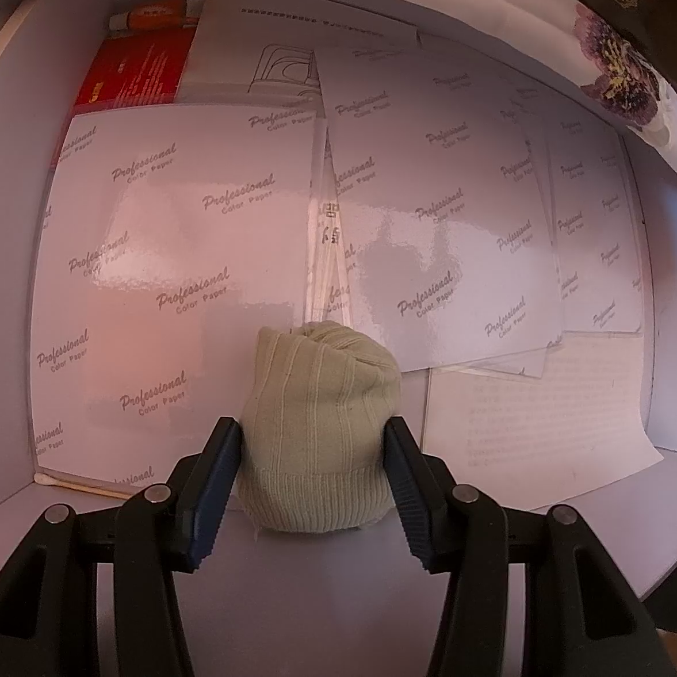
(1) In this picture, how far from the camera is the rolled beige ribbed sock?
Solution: 0.11 meters
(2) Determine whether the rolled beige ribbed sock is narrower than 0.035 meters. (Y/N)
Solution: N
